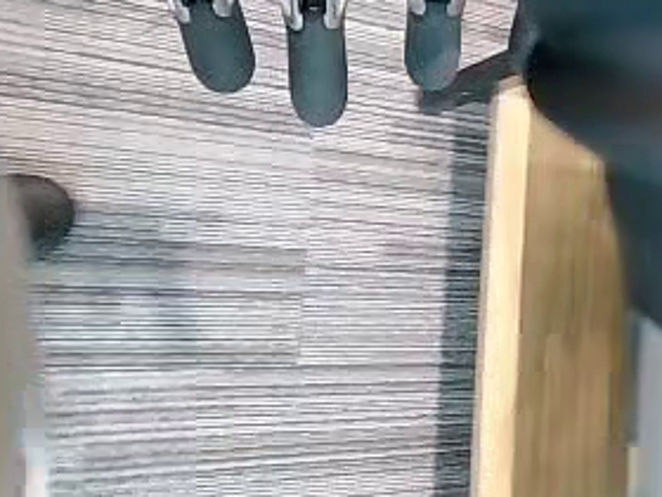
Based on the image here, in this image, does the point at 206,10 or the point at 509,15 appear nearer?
the point at 206,10

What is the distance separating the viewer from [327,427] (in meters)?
0.630

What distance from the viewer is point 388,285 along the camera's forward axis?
2.130 feet

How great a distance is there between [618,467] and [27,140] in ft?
1.764

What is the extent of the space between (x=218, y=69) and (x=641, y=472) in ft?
0.433

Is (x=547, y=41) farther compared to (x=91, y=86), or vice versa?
(x=91, y=86)

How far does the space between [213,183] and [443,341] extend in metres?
0.261

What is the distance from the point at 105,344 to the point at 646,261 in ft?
1.742

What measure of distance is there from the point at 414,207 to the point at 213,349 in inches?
8.69

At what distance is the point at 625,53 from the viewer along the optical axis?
54mm

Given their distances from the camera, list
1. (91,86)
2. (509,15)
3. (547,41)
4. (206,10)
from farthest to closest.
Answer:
(509,15), (91,86), (206,10), (547,41)

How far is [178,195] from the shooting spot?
0.572m

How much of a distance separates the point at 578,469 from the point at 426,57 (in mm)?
512

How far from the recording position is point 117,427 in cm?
56.1

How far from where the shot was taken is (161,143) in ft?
1.855

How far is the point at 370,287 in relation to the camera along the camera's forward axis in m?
0.641

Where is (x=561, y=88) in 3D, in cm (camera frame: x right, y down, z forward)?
(2.0, -1.4, 6.1)

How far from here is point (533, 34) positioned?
0.207 feet

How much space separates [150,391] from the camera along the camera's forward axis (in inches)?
22.43

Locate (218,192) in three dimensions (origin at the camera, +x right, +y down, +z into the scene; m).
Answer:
(-0.091, -0.047, 0.585)

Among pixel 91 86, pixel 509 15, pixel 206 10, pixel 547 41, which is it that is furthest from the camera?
pixel 509 15

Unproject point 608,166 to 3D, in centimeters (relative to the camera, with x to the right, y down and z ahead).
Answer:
(2.6, -0.8, 6.4)
